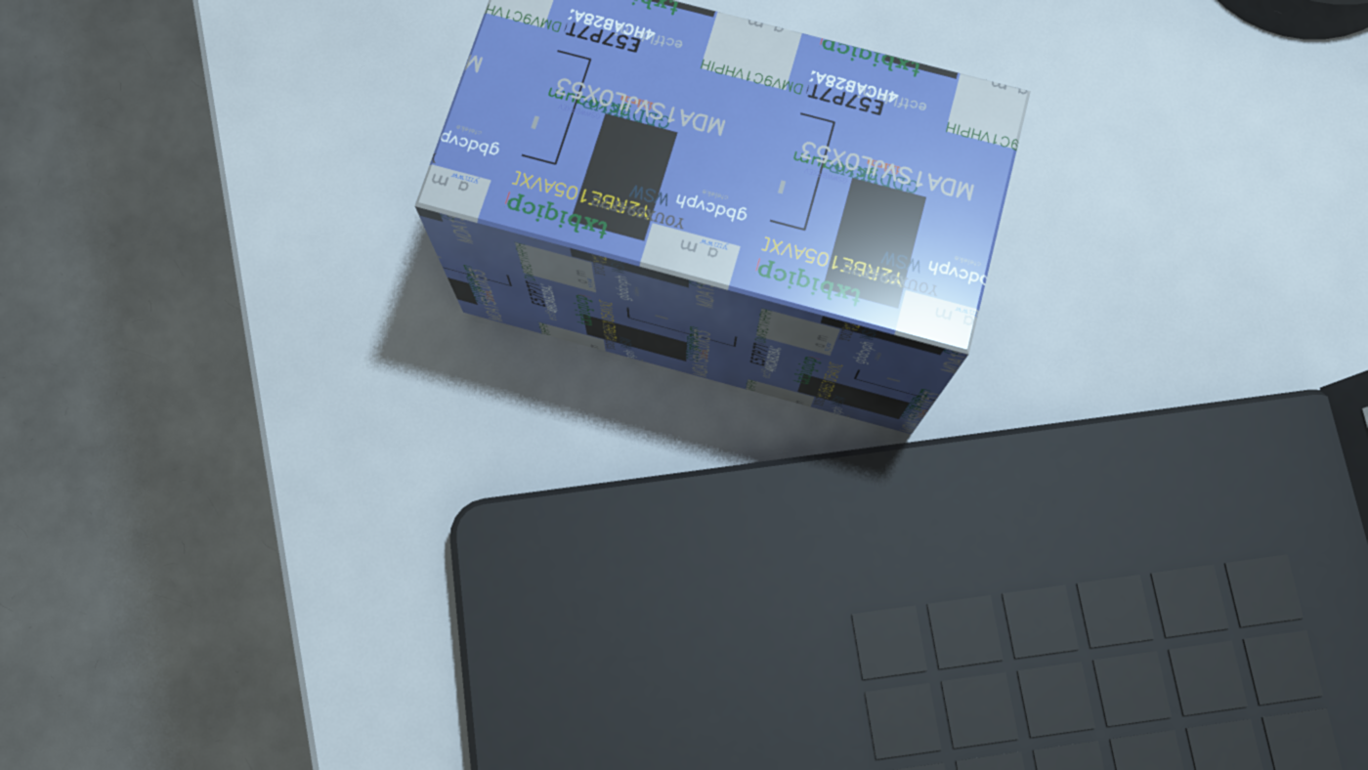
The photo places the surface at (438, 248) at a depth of thirty-three centimetres.
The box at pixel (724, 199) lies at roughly thirty centimetres from the camera.
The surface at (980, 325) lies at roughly thirty-seven centimetres from the camera.
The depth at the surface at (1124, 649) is thirty-four centimetres.
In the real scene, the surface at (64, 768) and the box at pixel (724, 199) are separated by eighty-nine centimetres, point to point.
